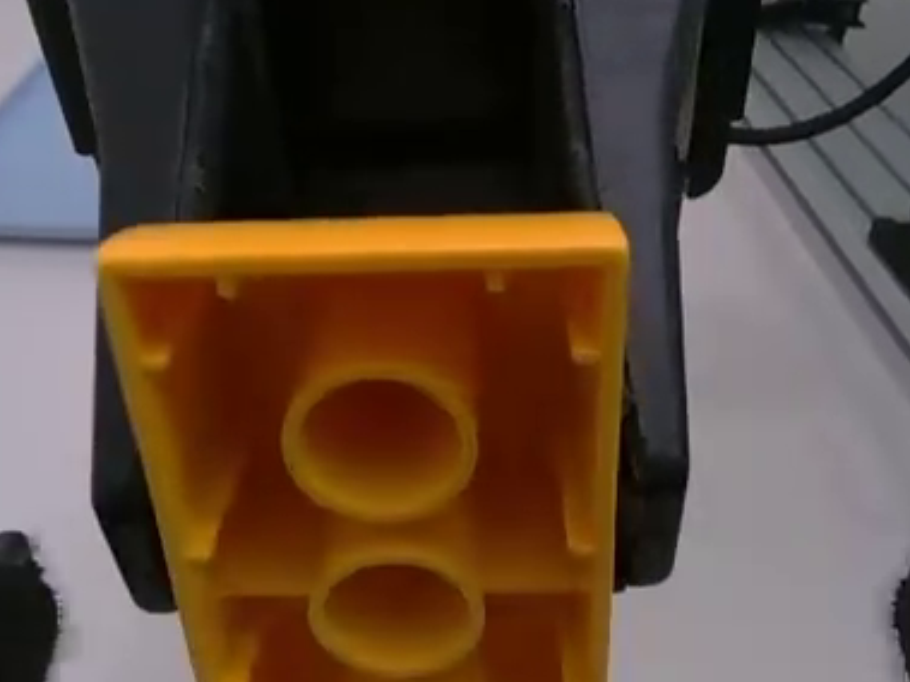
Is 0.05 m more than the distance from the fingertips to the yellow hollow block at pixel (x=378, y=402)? Yes
